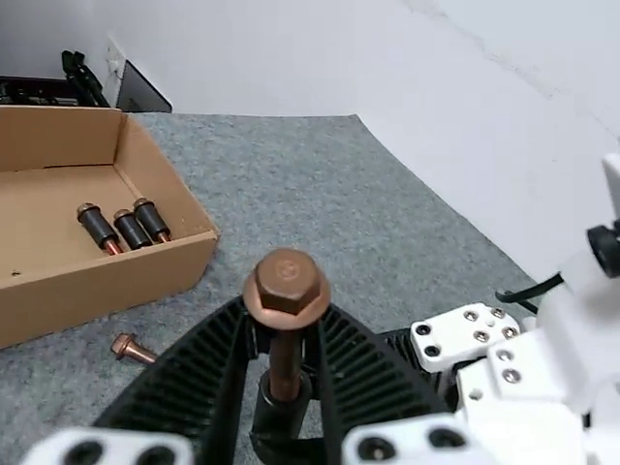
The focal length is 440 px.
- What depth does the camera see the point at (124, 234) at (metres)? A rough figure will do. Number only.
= 0.41
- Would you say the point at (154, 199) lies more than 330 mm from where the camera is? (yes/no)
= yes
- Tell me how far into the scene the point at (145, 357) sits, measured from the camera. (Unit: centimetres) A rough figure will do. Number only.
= 33
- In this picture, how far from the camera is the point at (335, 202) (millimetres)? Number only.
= 589
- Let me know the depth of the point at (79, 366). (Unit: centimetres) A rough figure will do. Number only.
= 32
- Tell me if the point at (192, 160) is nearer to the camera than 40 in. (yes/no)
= yes
